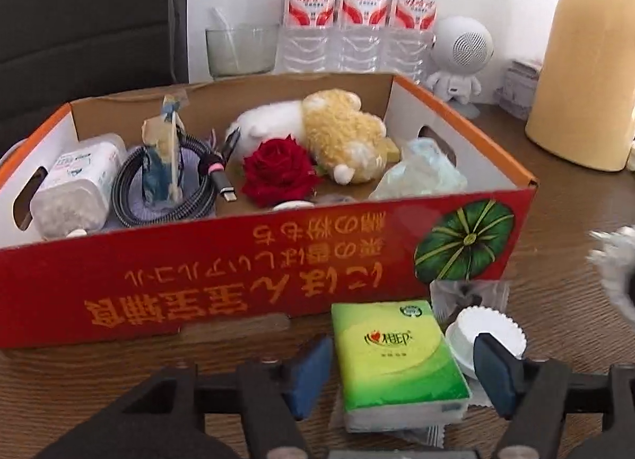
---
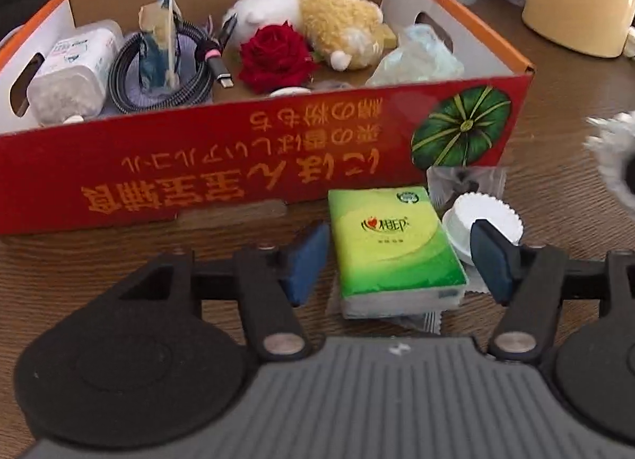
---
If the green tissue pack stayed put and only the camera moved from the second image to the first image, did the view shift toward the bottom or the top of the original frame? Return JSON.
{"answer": "the top"}
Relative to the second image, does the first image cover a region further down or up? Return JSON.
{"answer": "up"}
